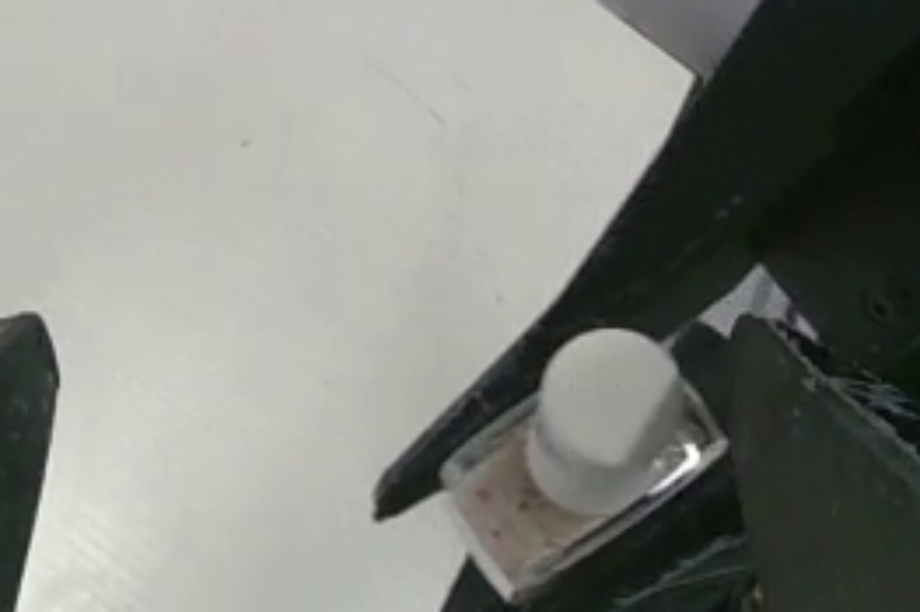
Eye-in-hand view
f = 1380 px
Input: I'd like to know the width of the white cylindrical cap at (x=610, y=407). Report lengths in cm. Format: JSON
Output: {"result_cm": 1.5}
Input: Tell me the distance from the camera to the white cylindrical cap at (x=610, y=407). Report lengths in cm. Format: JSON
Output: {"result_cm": 15.4}
